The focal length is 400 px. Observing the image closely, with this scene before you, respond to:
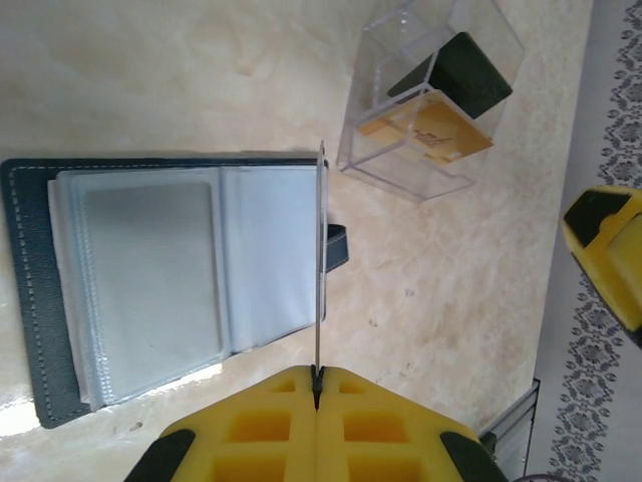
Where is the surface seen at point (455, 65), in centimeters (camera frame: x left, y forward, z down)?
(-8.5, 23.6, -10.8)

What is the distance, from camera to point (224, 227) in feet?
0.620

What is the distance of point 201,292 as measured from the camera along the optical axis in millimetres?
185

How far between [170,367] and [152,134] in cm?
10.4

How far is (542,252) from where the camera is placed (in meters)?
0.600

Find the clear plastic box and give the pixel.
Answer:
(431,100)

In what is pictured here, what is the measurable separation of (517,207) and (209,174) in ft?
1.434

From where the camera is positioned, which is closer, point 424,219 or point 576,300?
point 424,219

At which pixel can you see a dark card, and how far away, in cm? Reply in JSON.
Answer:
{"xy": [466, 70], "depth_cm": 24.3}

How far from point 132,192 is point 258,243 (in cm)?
6.7

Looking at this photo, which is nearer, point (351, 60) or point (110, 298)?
point (110, 298)

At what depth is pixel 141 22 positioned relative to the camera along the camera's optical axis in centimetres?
15.9

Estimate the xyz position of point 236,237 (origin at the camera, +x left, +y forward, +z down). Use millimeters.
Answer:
(39, 195, -3)

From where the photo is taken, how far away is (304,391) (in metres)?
0.077

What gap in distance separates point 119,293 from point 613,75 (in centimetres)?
76.6

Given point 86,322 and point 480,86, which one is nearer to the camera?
point 86,322

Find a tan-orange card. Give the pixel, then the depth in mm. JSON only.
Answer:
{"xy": [431, 131], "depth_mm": 259}

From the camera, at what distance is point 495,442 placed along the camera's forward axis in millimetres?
550

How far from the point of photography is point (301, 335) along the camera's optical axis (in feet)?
0.828

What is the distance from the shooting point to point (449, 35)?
220mm
